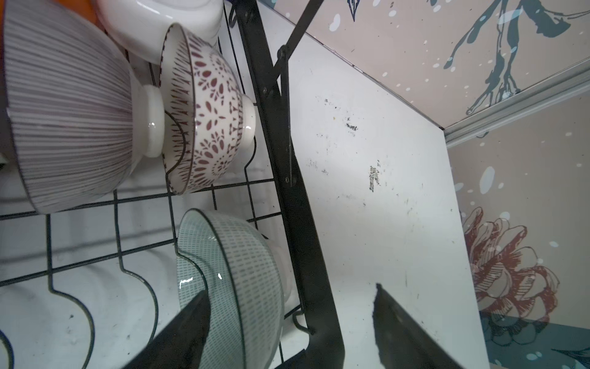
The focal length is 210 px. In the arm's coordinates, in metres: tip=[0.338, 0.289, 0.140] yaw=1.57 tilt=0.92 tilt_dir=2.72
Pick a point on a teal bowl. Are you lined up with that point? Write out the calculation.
Teal bowl: pixel (242, 281)
Going straight down, the gripper lands at: (270, 294)
Gap right in the image ≈ -0.018 m
Gap up in the image ≈ 0.007 m
Image right, in the arm's axes = (cos(yaw), sin(yaw)) = (cos(1.57), sin(1.57)) = (0.001, 1.000)
Image up, in the arm's axes = (-sin(yaw), cos(yaw)) = (-1.000, 0.001)
Move = gap right * image right + gap up * image up = -0.018 * (0.001, 1.000) + 0.007 * (-1.000, 0.001) = (-0.007, -0.018) m
Target = tip + move = (0.338, 0.289) + (-0.007, -0.018) = (0.331, 0.271) m
Length of the move = sqrt((-0.007)^2 + (-0.018)^2) = 0.019 m
Lined up (within 0.02 m)? 0.019 < 0.02, so yes
